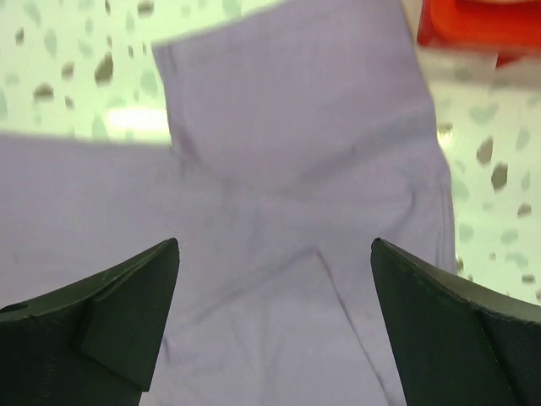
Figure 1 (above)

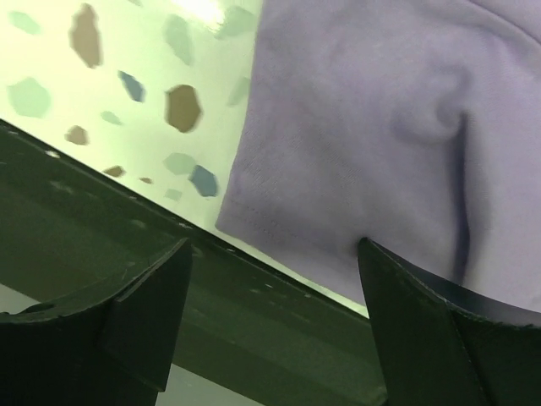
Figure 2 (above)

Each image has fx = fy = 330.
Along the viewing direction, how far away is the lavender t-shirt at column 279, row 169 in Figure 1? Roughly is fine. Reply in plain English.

Estimated at 273 mm.

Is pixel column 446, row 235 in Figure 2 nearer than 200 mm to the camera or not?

Yep

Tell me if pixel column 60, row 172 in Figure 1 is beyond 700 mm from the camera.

Nope

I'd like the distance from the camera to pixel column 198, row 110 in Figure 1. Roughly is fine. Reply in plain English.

It's about 270 mm away.

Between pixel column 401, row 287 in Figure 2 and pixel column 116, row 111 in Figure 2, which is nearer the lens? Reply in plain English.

Pixel column 401, row 287 in Figure 2 is closest.

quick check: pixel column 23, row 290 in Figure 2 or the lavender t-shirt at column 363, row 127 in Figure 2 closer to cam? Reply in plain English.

That's the lavender t-shirt at column 363, row 127 in Figure 2.

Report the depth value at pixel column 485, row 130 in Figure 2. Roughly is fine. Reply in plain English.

I'd say 114 mm.

